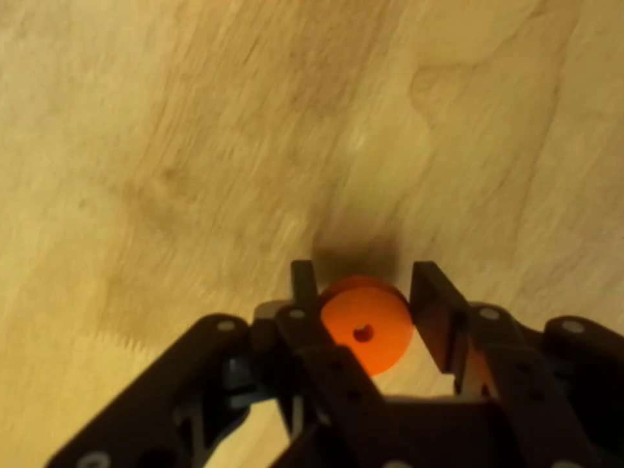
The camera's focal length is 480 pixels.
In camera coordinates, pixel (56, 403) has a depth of 19.9 cm.
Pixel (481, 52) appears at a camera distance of 16.2 cm.
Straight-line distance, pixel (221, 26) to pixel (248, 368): 11.1 cm.
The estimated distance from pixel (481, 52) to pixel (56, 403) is 21.6 cm.
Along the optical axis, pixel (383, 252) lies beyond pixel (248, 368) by 6.7 cm.
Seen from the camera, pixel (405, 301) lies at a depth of 16.6 cm.
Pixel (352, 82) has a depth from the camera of 16.4 cm.
